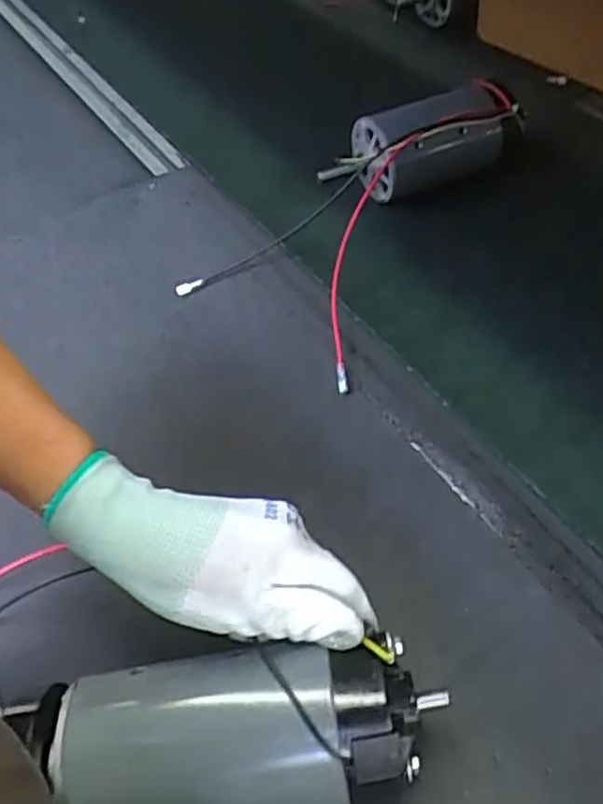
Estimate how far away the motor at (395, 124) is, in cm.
67.4
